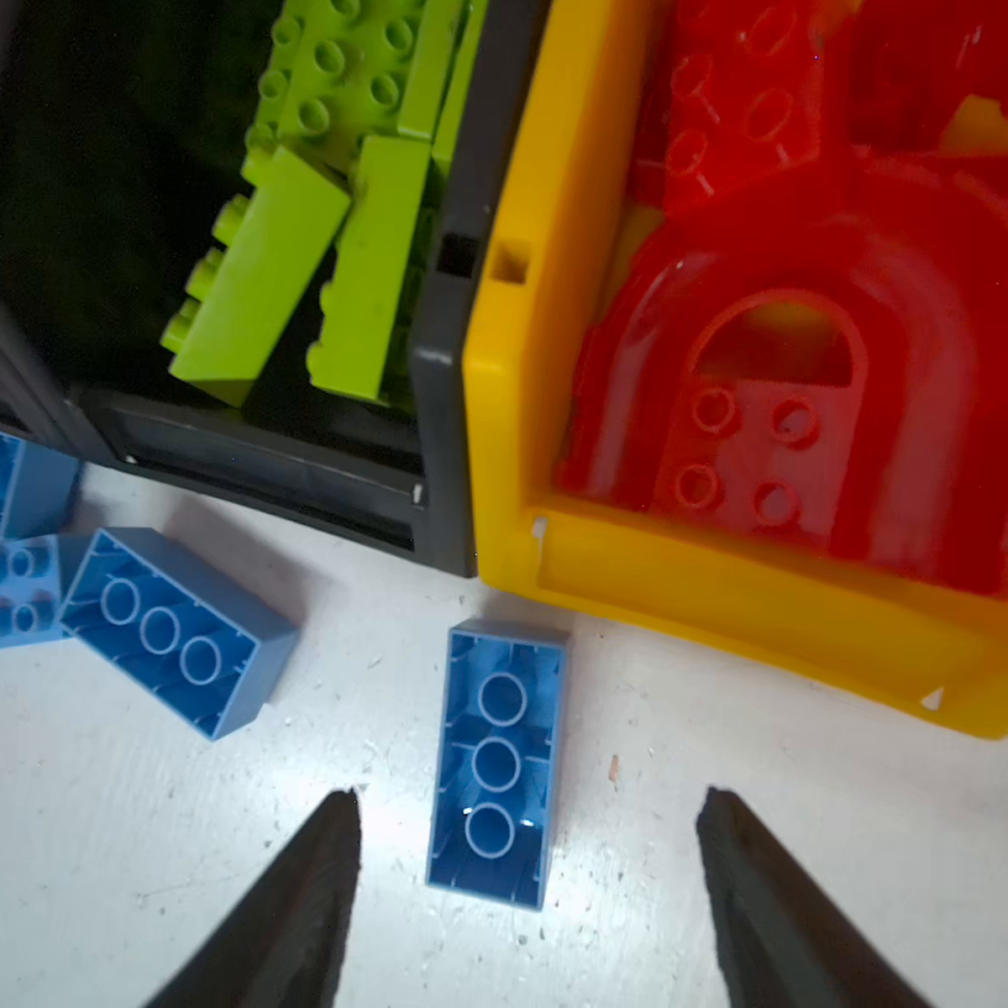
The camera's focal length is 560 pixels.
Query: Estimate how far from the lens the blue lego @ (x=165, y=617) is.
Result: 17.2 centimetres.
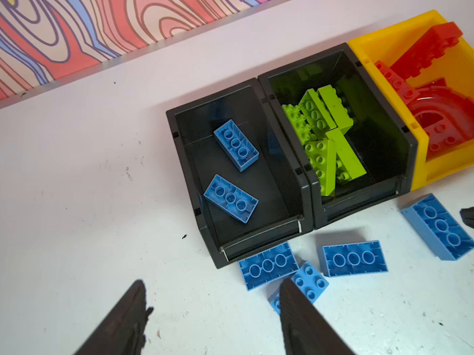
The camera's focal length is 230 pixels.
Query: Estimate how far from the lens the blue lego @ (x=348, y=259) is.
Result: 25.5 centimetres.
